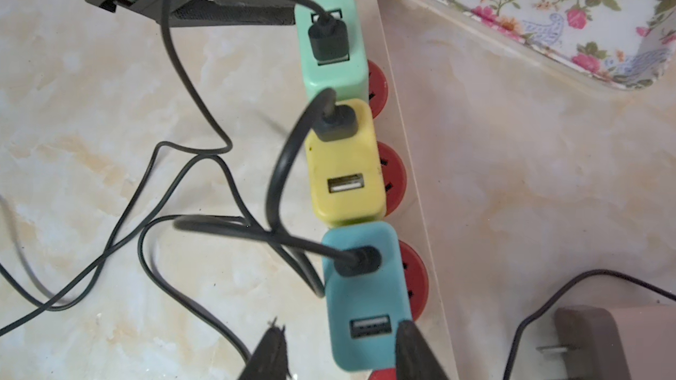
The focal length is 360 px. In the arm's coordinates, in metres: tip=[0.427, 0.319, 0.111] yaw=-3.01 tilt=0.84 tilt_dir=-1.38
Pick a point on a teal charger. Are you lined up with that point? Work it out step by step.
Teal charger: at (361, 294)
Where the gripper would land if lowered straight down: (345, 339)
Error right in the picture ≈ 0.005 m
Error up in the picture ≈ 0.012 m
Picture right, in the arm's axes = (cos(yaw), sin(yaw)) = (cos(-3.01), sin(-3.01)) = (-0.991, -0.131)
Picture up, in the arm's axes = (-sin(yaw), cos(yaw)) = (0.131, -0.991)
Move = error right × picture right + error up × picture up = 0.005 × (-0.991, -0.131) + 0.012 × (0.131, -0.991) = (-0.003, -0.013) m
Goal = tip + move = (0.427, 0.319) + (-0.003, -0.013) = (0.424, 0.306) m
Length of the move = √((-0.003)² + (-0.013)²) = 0.013 m
Lined up (within 0.02 m)? 0.013 < 0.02, so yes
